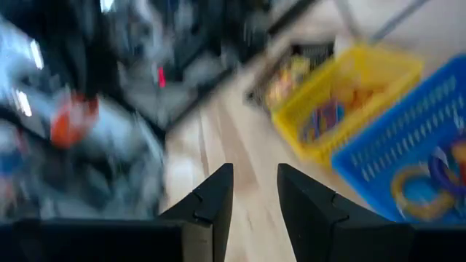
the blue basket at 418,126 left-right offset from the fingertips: 17cm to the right.
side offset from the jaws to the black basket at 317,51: 13cm to the right.
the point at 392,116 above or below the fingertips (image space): Above.
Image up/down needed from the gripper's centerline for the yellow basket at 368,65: Up.
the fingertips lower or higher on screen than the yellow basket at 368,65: Lower.
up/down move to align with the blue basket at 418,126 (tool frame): 2cm down.
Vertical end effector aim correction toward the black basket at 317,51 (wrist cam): Up.
